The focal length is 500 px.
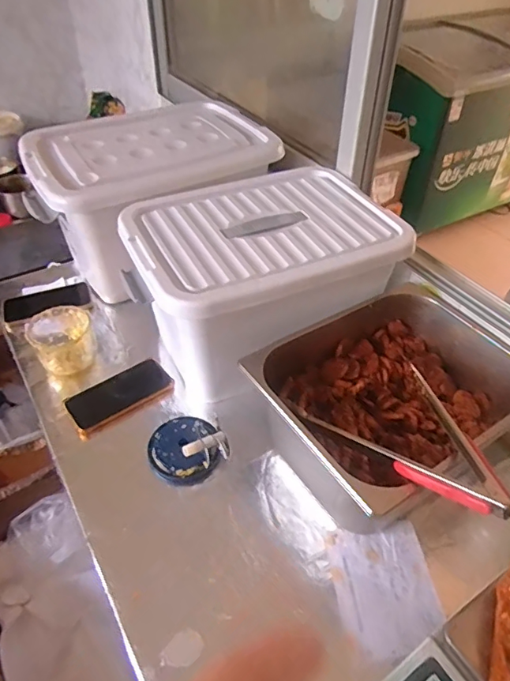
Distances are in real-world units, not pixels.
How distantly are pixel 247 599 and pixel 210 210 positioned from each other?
1.839 feet

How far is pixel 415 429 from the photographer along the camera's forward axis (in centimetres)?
68.4

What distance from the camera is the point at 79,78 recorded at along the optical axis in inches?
82.94

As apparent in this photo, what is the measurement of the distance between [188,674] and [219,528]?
16.5cm

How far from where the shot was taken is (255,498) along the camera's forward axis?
680 millimetres

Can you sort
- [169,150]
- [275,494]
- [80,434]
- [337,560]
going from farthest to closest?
[169,150], [80,434], [275,494], [337,560]

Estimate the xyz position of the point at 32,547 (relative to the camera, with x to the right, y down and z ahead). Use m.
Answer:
(-0.333, 0.310, 0.746)

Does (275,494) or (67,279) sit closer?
(275,494)

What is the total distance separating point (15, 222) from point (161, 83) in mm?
711

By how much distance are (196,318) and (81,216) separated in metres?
0.335

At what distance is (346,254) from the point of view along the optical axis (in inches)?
27.43

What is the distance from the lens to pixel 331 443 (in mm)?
665

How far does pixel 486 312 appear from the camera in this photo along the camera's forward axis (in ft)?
2.429

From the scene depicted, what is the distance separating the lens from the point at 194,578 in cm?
60.3

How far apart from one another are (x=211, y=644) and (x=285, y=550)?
0.136 m

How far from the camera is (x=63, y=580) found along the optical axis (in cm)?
73.6

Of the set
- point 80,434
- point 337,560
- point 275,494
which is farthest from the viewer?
point 80,434

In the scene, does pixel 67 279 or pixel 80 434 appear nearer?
pixel 80 434

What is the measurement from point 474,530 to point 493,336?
264mm

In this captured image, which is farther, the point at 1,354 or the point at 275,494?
the point at 1,354

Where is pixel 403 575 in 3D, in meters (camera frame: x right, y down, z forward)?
(0.179, 0.284, 0.603)

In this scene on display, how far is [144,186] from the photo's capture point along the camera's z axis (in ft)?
2.800

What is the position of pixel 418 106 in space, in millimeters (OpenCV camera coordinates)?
(812, -1160, 2470)
